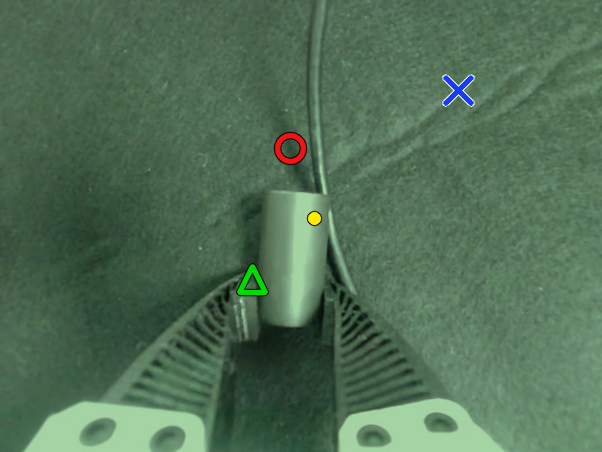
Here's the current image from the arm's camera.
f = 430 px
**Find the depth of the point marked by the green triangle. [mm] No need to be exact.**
115

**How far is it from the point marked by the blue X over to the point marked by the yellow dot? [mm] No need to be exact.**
59

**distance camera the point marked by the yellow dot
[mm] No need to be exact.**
110

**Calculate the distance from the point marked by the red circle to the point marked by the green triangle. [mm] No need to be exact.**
42

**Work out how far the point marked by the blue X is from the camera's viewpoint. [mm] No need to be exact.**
125

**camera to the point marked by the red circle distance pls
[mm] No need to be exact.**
130

